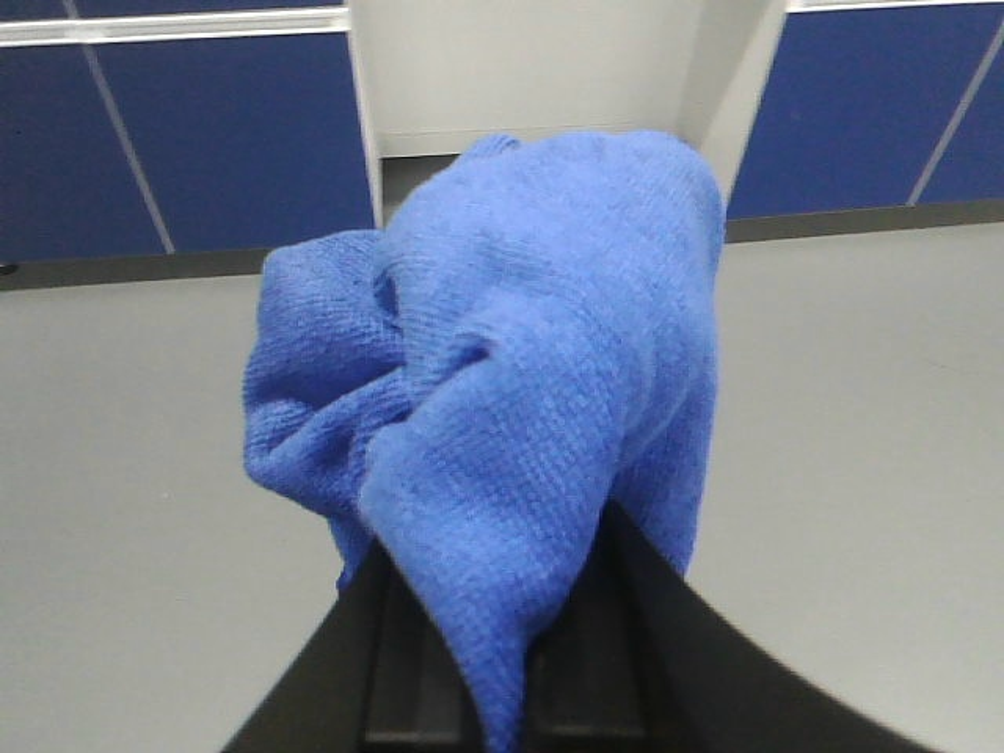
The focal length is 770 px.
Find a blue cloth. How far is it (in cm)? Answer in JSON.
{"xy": [479, 369], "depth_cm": 9.2}
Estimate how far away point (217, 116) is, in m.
1.29
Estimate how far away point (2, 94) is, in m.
1.22
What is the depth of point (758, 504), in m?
1.25
